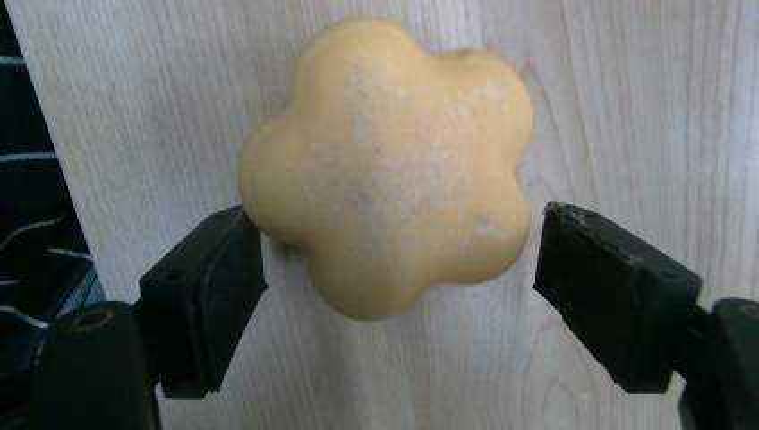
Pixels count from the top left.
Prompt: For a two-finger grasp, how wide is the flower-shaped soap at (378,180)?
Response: 0.06 m

